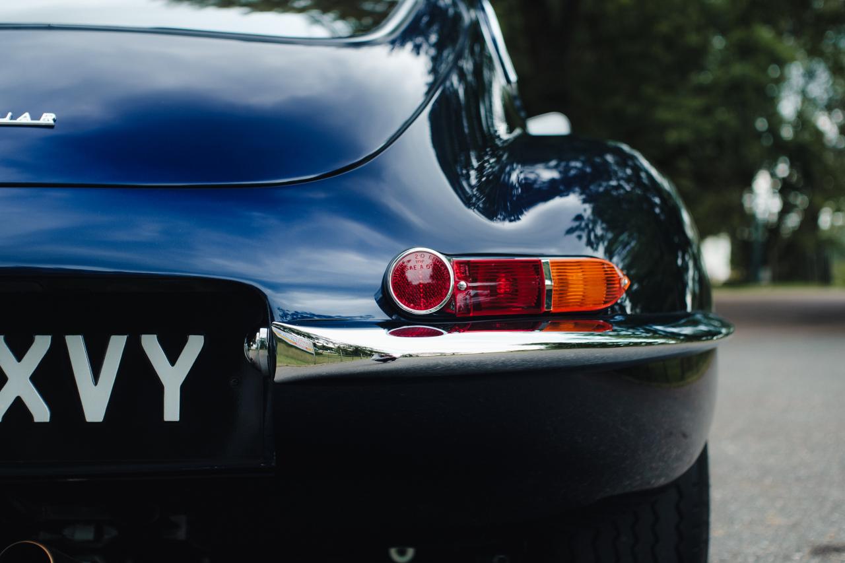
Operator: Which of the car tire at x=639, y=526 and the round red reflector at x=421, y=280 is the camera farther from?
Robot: car tire
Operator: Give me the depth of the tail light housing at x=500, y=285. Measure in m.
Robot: 1.180
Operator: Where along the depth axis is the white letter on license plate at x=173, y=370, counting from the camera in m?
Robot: 1.132
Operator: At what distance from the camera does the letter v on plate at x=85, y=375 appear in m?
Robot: 1.116
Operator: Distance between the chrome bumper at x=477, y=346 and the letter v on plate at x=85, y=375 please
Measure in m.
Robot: 0.358
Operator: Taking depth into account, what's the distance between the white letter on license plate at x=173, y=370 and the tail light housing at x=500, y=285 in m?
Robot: 0.319
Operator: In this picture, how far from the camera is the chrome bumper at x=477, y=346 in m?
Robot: 1.121
